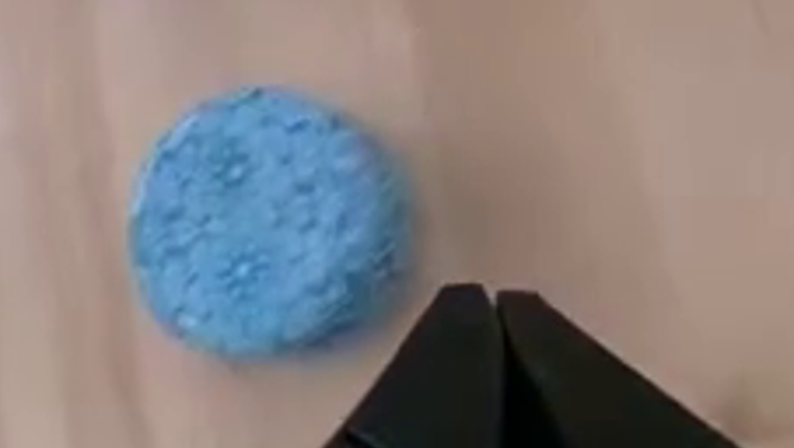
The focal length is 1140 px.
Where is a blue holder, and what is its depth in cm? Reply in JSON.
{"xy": [278, 229], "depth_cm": 24.8}
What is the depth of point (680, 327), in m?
0.253
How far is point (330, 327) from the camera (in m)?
0.247
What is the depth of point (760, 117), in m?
0.255
